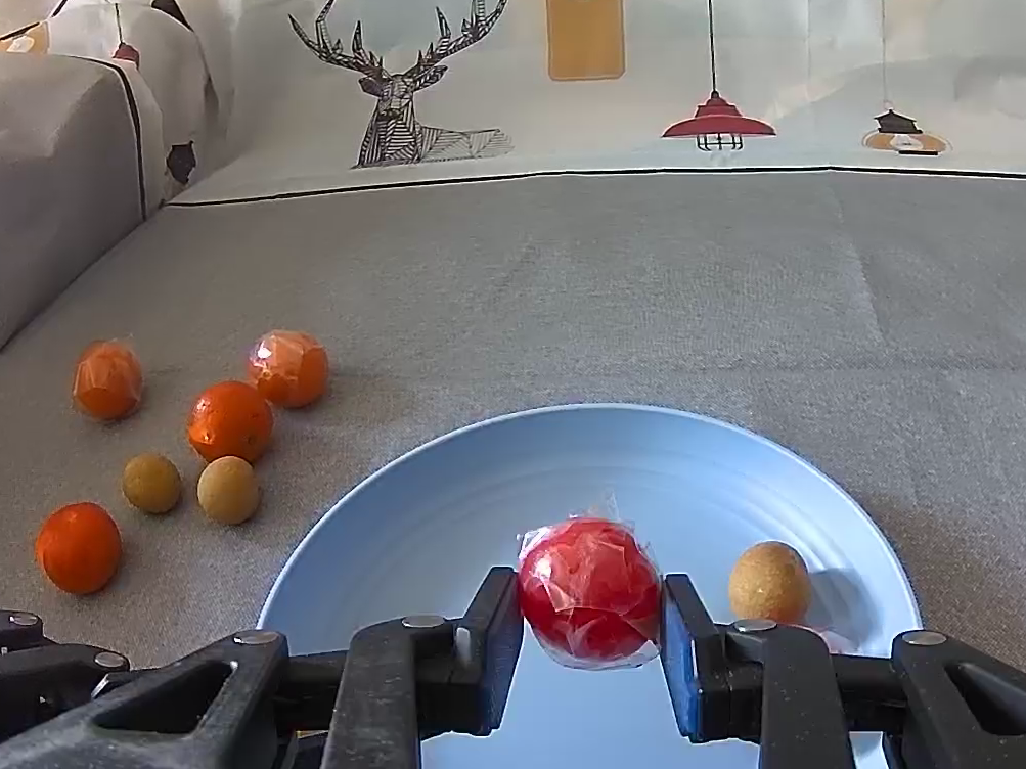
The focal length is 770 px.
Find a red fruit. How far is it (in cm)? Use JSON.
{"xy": [589, 593], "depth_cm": 13.3}
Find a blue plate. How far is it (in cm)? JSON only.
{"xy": [413, 538], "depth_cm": 26.0}
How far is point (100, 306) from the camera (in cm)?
42.0
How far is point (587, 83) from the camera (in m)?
0.556
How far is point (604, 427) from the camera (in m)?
0.278
